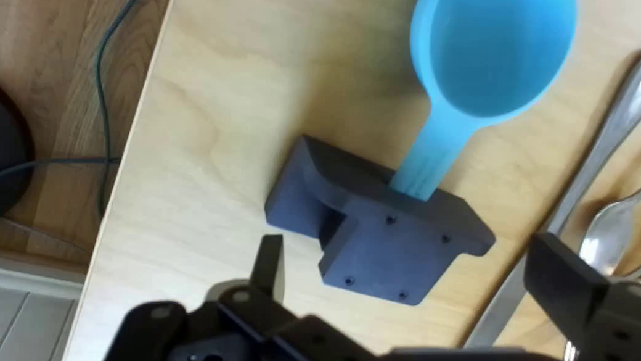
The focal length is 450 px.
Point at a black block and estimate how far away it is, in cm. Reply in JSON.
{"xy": [391, 258], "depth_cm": 19.3}
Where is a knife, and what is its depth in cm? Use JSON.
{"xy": [609, 141], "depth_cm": 25.4}
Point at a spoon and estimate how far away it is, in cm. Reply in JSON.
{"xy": [609, 232], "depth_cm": 27.5}
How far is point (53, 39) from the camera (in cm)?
82.8
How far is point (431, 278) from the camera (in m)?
0.203
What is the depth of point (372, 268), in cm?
19.4
